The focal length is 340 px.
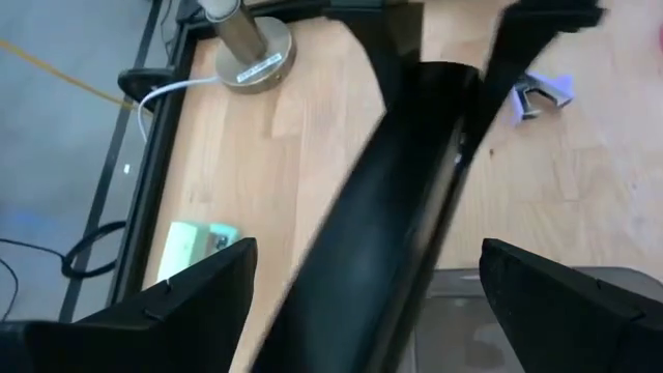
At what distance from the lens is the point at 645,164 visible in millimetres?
253

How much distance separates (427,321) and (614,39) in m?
0.294

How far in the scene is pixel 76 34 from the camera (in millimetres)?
2088

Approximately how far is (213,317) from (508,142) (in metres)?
0.283

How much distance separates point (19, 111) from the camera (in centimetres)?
196.3

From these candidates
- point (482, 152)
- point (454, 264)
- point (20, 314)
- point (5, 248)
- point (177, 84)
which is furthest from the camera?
point (5, 248)

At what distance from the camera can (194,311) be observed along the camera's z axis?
69mm

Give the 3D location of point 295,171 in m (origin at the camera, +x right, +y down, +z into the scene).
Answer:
(-0.038, -0.018, 0.332)

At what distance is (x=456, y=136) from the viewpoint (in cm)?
12.7

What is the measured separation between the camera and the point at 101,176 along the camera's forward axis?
1.601m

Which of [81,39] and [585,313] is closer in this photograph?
[585,313]

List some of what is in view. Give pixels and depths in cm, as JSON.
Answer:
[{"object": "metal post", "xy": [246, 41], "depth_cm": 35.2}, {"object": "stapler", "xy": [415, 177], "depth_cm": 11.2}]

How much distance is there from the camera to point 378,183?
0.112m

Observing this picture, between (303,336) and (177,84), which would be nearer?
(303,336)

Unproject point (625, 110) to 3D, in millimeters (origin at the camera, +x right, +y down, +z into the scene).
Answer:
(236, -65, 270)

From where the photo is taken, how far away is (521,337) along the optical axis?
85 millimetres

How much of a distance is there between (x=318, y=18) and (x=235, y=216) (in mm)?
251

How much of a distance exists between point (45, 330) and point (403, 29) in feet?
0.487
